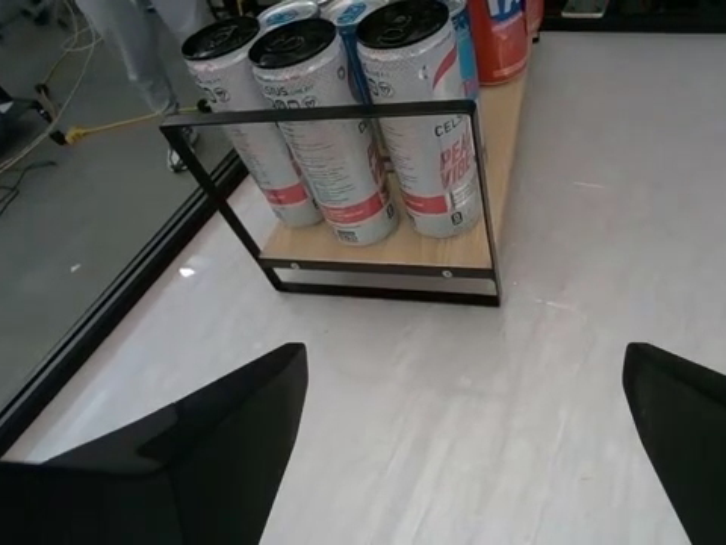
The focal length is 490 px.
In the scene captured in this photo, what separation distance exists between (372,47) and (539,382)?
236 millimetres

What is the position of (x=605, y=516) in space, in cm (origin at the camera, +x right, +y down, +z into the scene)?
(13.9, 14.0, 26.4)

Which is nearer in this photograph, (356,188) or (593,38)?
(356,188)

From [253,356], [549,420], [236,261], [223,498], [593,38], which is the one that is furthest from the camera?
[593,38]

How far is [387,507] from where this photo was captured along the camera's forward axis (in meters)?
0.306

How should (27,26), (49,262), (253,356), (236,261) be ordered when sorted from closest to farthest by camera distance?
(253,356) → (236,261) → (49,262) → (27,26)

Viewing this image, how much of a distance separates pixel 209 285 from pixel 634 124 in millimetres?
437

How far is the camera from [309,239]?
1.342 feet

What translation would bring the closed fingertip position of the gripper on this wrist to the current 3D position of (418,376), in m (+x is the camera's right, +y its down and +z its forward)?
(0.019, 0.056, 0.249)

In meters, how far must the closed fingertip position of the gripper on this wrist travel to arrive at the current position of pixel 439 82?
0.210

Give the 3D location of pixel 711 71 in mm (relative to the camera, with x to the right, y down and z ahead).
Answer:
(356, -205, 463)

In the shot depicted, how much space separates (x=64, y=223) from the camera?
2388mm

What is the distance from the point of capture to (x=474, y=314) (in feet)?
1.227

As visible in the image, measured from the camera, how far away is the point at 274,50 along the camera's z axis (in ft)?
0.955

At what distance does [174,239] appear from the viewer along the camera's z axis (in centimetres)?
52.5

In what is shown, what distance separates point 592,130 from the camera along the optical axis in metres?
0.459

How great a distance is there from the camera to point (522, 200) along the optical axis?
43.0cm

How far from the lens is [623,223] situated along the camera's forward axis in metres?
0.383

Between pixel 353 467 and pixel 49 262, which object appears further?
pixel 49 262

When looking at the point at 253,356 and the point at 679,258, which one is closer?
the point at 679,258

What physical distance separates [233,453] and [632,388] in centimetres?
7.8

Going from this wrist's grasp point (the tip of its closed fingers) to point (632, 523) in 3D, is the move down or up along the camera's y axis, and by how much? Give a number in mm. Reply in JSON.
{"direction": "down", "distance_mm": 122}

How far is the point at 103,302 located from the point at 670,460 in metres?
0.505

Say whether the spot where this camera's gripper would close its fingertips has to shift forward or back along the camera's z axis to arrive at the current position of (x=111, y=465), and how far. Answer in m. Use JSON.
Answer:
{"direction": "back", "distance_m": 0.048}

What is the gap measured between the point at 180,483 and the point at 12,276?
8.574 feet

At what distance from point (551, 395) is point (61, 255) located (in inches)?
93.63

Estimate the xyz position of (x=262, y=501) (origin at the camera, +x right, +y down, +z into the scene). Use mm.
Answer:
(-17, 40, 87)
